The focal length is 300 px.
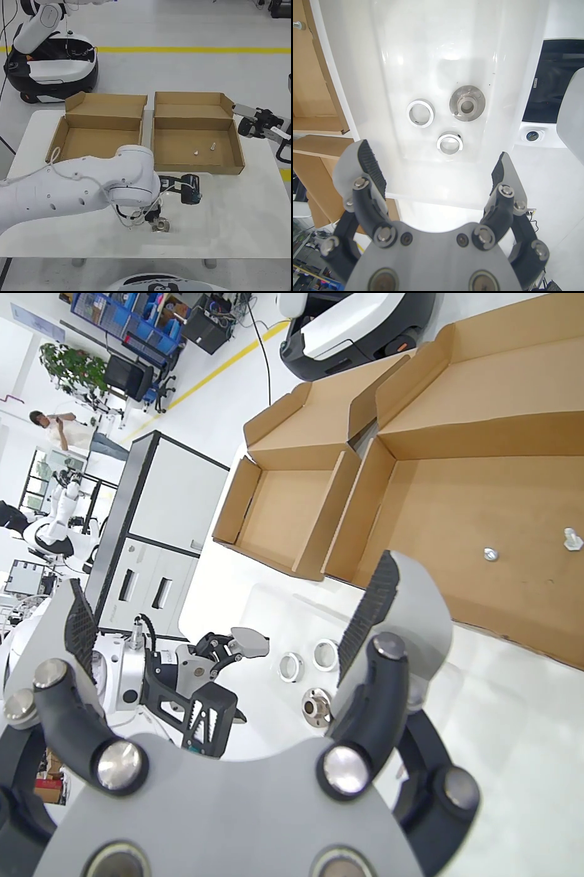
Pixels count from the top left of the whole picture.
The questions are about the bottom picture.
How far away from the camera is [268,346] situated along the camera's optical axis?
2259 millimetres

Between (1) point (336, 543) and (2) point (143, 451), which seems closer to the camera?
(1) point (336, 543)

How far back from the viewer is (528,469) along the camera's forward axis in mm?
357

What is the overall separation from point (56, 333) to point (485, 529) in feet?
19.252

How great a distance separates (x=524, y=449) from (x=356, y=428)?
0.222 meters

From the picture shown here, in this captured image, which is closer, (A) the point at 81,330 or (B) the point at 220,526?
(B) the point at 220,526

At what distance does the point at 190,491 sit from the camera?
40.44 inches

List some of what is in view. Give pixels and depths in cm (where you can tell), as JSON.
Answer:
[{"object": "rings", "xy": [290, 666]}, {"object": "hub", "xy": [316, 707], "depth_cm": 45.7}]

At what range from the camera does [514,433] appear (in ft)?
1.098

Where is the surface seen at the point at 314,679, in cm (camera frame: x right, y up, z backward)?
(2.8, -15.3, -50.0)

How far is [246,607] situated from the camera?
65.9 cm

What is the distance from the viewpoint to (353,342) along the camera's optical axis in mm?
1251

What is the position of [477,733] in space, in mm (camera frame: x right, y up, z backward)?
(192, -157, -349)

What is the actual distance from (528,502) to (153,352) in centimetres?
520.9

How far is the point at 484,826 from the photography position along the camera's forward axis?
324 mm

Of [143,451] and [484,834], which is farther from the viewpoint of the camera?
[143,451]

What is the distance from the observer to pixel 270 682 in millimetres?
562

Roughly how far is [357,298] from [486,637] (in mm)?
1511
